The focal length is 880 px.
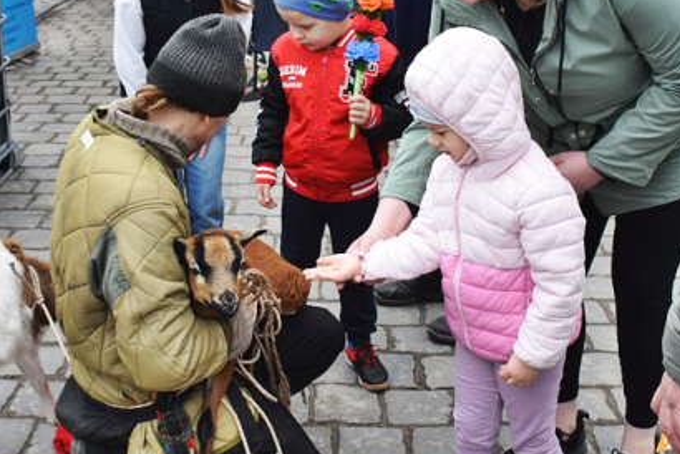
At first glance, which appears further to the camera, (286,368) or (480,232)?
(286,368)

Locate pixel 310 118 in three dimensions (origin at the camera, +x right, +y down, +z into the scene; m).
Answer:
(-0.11, -0.42, 3.38)

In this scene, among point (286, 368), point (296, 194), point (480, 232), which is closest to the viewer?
point (480, 232)

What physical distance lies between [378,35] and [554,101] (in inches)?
38.5

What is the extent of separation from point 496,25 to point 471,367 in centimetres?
99

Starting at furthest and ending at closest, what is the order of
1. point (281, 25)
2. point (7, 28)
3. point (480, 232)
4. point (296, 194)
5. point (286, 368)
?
point (7, 28) → point (281, 25) → point (296, 194) → point (286, 368) → point (480, 232)

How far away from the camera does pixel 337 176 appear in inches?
135

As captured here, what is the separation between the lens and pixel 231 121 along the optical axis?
23.1 feet

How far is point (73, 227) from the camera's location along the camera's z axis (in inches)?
94.7

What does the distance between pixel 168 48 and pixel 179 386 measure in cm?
95

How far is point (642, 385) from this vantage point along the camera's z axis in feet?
9.68

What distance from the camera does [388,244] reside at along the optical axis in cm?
259

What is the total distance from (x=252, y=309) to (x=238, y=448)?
1.41ft

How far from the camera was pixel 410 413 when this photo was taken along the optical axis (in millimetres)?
3493

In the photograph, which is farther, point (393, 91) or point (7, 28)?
point (7, 28)

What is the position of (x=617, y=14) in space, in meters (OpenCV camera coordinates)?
(0.74, -0.57, 2.35)

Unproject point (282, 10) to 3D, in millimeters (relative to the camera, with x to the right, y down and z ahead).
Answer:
(-216, -816, 3282)

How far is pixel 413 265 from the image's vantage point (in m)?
2.57

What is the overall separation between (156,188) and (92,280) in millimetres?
311

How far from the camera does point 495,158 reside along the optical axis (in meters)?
2.34

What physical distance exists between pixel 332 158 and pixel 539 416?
1.29 meters

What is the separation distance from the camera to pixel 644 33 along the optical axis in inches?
92.9
